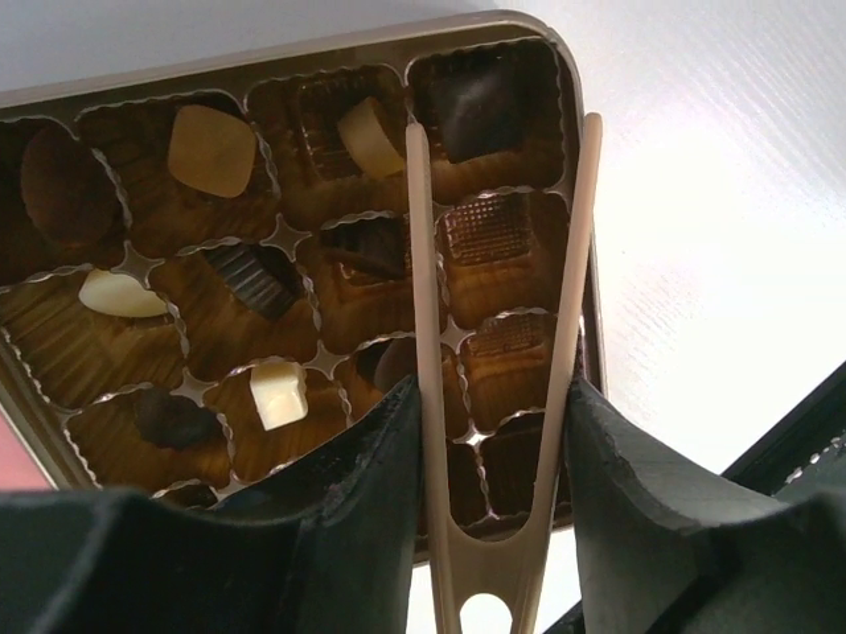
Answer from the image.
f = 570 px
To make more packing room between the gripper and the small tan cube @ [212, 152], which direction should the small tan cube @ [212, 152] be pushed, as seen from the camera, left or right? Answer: left
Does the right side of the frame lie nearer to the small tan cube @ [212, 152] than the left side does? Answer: no
